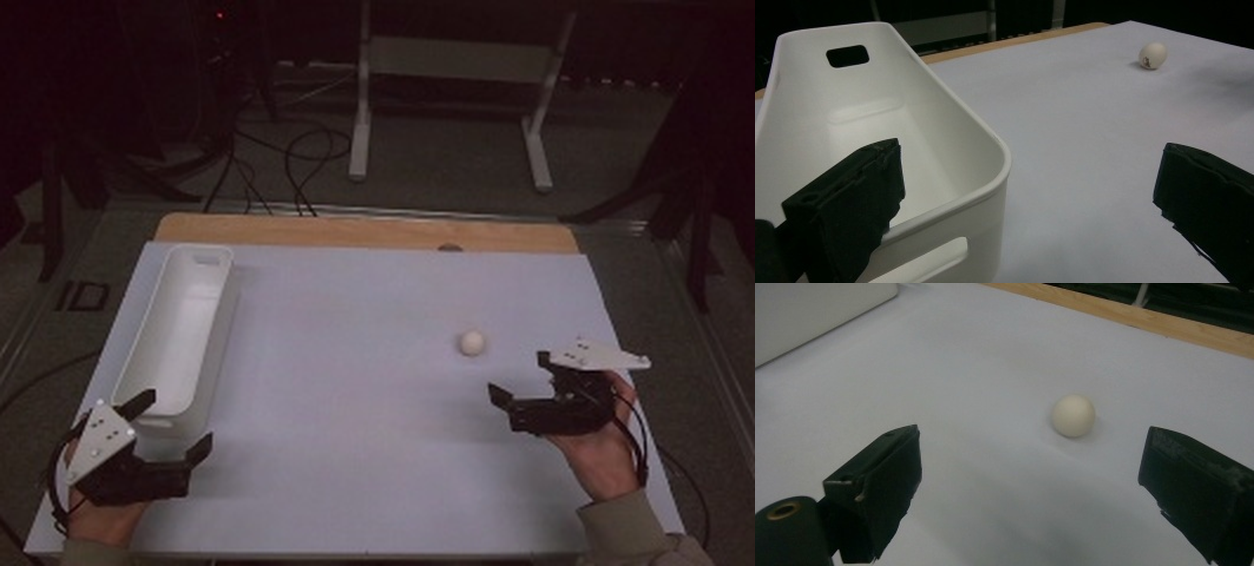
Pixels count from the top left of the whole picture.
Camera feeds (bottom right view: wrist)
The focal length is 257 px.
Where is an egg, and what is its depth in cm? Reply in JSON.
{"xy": [1073, 416], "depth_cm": 22.7}
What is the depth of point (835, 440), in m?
0.263
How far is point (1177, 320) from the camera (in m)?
0.405
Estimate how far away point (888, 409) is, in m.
0.287
